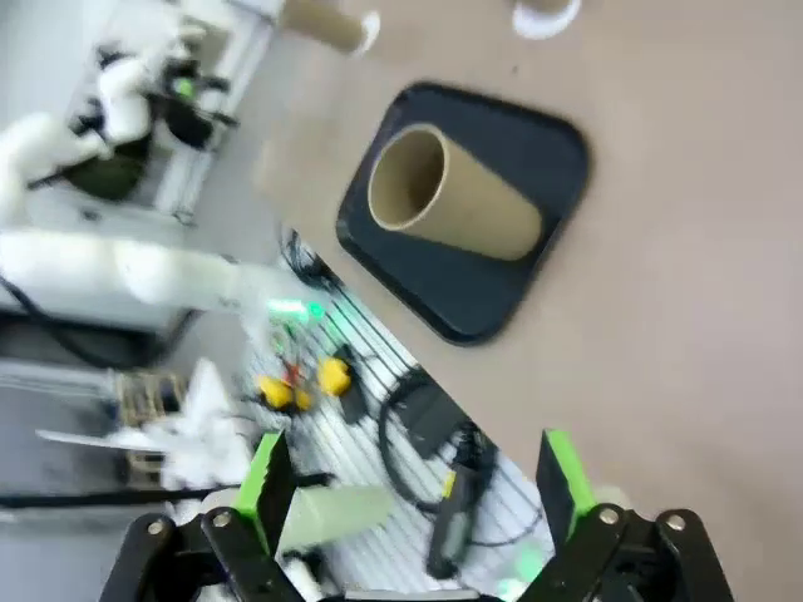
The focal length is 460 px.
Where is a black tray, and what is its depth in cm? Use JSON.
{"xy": [464, 294], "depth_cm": 48.8}
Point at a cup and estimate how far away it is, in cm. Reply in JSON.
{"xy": [414, 184], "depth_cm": 39.4}
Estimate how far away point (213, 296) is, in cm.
80.9
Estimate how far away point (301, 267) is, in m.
0.926
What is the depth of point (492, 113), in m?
0.493
